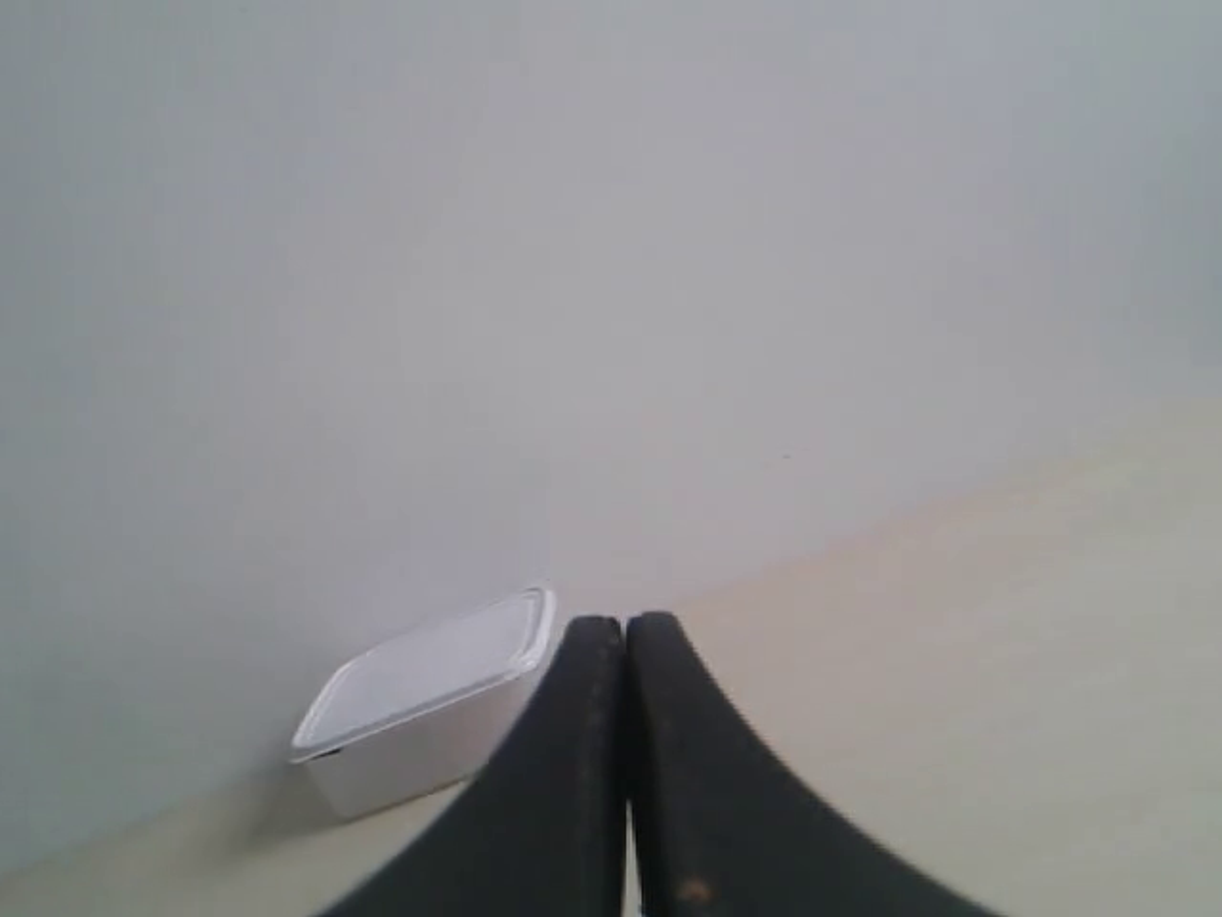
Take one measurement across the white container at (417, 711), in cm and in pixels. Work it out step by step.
Actual size ≈ 18.2 cm
Edges: (293, 759), (542, 662)
Size in the image = √((542 − 293)² + (759 − 662)²) = 267 px
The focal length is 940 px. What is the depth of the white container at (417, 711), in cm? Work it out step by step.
Depth = focal length × actual size ÷ size in the image = 940 × 18.2 ÷ 267 = 64.1 cm
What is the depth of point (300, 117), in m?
0.631
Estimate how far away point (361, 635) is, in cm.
74.7
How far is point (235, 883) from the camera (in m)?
0.634
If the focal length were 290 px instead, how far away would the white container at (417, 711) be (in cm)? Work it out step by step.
Depth = focal length × actual size ÷ size in the image = 290 × 18.2 ÷ 267 = 19.8 cm
